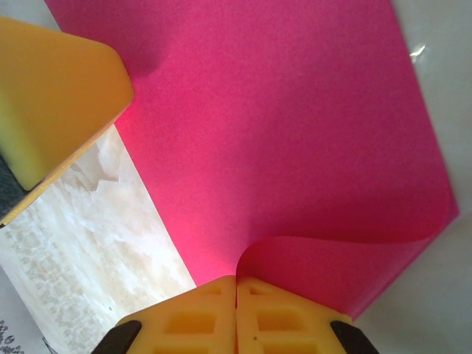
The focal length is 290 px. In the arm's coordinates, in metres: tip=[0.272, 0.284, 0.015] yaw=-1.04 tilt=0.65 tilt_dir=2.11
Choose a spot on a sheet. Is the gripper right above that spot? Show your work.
Sheet: pixel (280, 125)
Spot straight below the gripper: (247, 279)
Offset right in the image ≈ 0.009 m
Offset up in the image ≈ 0.054 m
Image right, in the arm's axes = (cos(yaw), sin(yaw)) = (cos(-1.04), sin(-1.04)) = (0.506, -0.862)
Image up, in the arm's axes = (-sin(yaw), cos(yaw)) = (0.862, 0.506)
Move = offset right · image right + offset up · image up = 0.009 · (0.506, -0.862) + 0.054 · (0.862, 0.506) = (0.051, 0.020) m
Goal = tip + move = (0.272, 0.284) + (0.051, 0.020) = (0.323, 0.304) m
Distance to move = √(0.051² + 0.020²) = 0.055 m
Lined up (within 0.02 m)? 0.055 ≥ 0.02, so no
